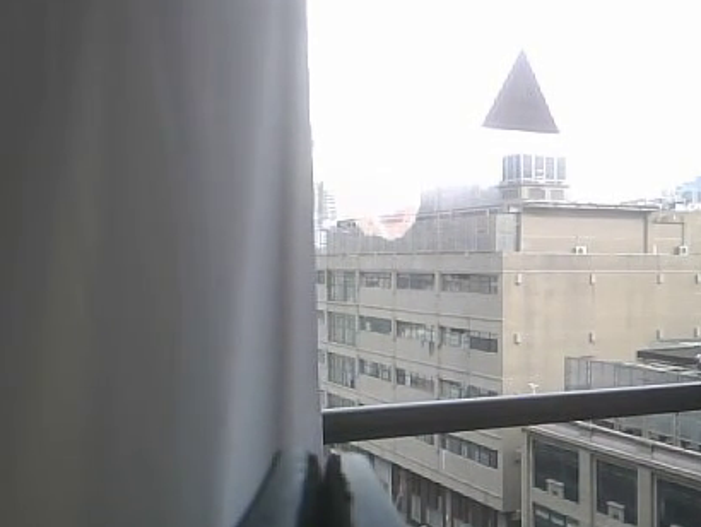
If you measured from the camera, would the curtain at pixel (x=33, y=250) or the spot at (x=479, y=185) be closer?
curtain at pixel (x=33, y=250)
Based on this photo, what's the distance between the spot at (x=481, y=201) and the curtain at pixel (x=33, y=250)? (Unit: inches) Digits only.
25.3
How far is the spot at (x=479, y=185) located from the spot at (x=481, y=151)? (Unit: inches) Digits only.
1.8
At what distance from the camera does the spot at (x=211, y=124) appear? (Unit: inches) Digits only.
29.1
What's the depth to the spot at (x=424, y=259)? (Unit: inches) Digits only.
43.8
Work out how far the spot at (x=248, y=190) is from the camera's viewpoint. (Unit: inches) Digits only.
29.7
